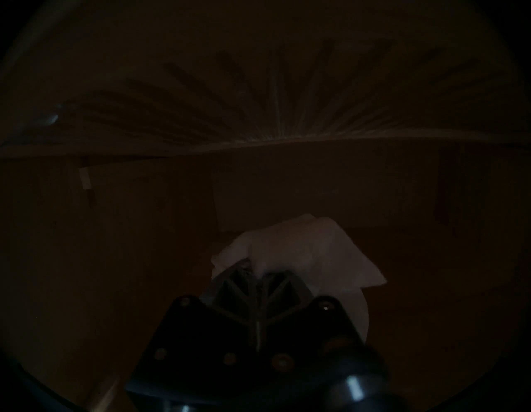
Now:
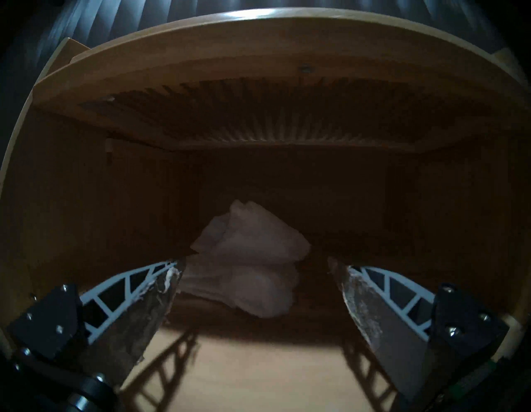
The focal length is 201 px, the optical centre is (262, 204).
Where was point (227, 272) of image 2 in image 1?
hidden
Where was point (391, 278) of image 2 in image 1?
on the gripper
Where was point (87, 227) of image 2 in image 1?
[84, 309]
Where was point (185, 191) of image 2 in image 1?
[199, 200]
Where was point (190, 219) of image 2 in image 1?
[209, 231]
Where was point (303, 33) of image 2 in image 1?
moved
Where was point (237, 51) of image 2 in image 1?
moved
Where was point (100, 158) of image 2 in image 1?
[74, 202]
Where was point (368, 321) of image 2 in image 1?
on the gripper
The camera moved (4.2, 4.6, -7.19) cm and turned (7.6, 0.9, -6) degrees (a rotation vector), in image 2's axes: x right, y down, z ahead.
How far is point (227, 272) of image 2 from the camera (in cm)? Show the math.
In image 1: hidden, so can't triangulate
Depth ≈ 16.7 cm
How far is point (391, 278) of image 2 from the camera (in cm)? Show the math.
In image 1: it moves with the camera, so can't triangulate
Depth ≈ 7.3 cm
